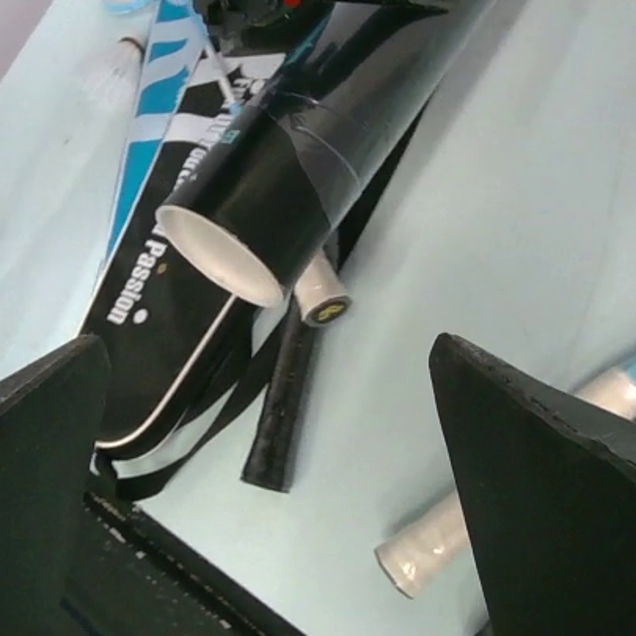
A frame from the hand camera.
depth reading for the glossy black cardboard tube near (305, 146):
25.6 centimetres
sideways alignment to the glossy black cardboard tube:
Right 1.5 centimetres
